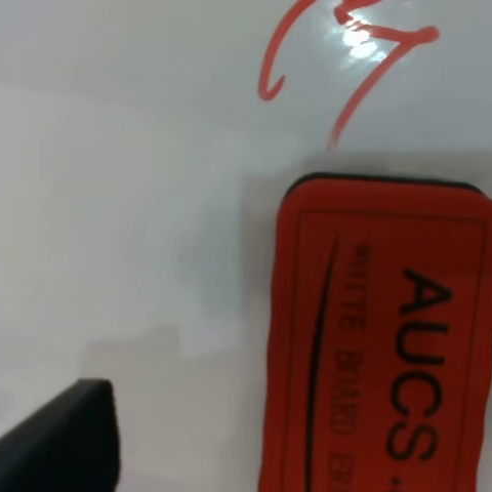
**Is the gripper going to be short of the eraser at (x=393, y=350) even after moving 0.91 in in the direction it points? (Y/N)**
Y

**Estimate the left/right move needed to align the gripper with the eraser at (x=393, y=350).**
Roughly 1.8 cm to the right.

